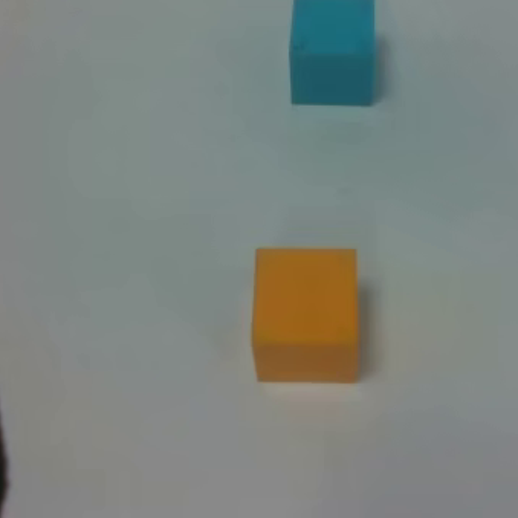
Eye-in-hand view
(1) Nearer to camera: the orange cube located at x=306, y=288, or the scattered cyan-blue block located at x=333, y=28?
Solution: The orange cube.
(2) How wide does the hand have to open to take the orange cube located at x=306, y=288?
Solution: About 0.036 meters.
